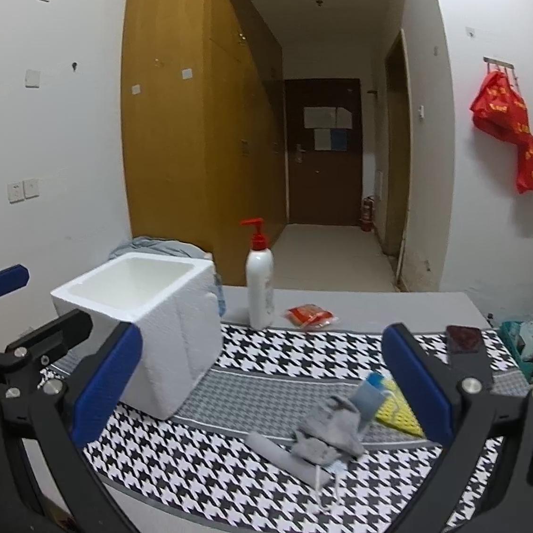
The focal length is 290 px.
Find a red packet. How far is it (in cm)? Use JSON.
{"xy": [310, 315], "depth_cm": 51.0}
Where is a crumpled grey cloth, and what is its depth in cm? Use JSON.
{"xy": [329, 432], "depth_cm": 26.2}
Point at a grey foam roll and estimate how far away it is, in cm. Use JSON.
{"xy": [279, 453], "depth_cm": 25.0}
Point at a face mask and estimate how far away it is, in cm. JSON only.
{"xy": [369, 397], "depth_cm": 26.2}
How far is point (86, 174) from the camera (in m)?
1.348
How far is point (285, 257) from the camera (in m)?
2.963
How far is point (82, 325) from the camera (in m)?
0.128
